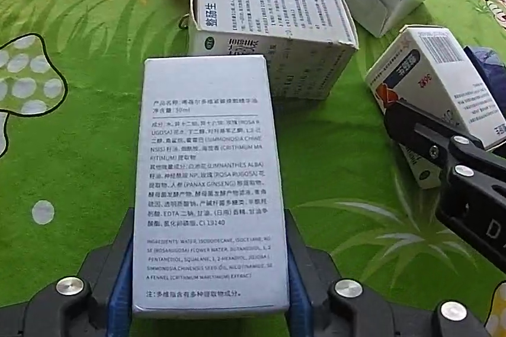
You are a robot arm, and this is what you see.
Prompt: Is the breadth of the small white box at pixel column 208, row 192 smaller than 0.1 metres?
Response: yes

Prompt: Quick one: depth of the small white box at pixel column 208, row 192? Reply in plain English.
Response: 0.100 metres.

